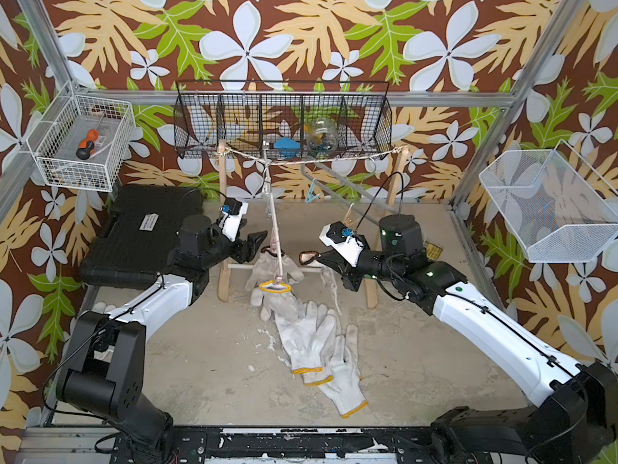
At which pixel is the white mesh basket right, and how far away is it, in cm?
(558, 207), 82.7 cm
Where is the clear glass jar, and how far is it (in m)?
(323, 140), 0.995 m
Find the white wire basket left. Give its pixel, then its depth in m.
(83, 140), 0.815 m
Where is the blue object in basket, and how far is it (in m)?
(285, 146), 0.959 m
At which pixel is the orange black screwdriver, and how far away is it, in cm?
(87, 147), 81.2 cm
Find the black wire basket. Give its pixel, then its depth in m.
(263, 118), 0.993 m
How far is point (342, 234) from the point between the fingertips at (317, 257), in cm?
13.7
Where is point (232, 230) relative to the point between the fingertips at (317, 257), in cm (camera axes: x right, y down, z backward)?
-18.7, -5.9, -0.7
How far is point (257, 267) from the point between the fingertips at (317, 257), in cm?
20.1
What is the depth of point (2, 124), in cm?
71.0
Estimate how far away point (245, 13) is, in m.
0.80
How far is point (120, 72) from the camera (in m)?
0.91
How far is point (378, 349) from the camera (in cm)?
90.8
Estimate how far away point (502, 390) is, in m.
0.84
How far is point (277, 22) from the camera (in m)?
0.82
